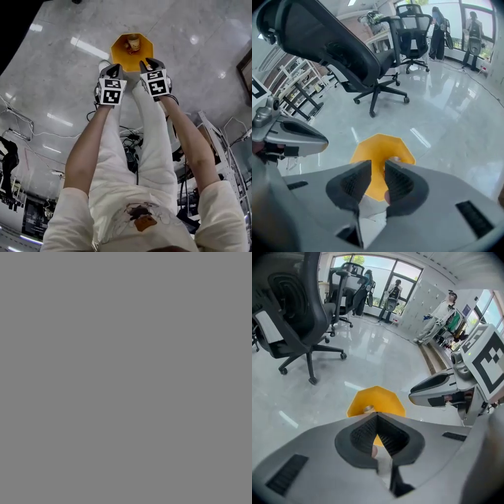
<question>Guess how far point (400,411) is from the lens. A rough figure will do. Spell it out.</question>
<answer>Twelve inches</answer>
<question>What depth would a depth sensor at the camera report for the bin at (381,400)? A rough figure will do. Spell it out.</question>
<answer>Fifteen inches</answer>
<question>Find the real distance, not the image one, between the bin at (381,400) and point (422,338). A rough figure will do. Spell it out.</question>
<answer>Eighty-seven inches</answer>
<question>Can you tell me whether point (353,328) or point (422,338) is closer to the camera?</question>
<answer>Point (353,328)</answer>
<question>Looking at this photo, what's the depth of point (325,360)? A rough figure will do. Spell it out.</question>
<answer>Twenty-six inches</answer>
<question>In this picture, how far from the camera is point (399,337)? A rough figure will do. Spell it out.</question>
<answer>Sixty-eight inches</answer>
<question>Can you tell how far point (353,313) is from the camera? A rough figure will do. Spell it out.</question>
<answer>Seventy-four inches</answer>
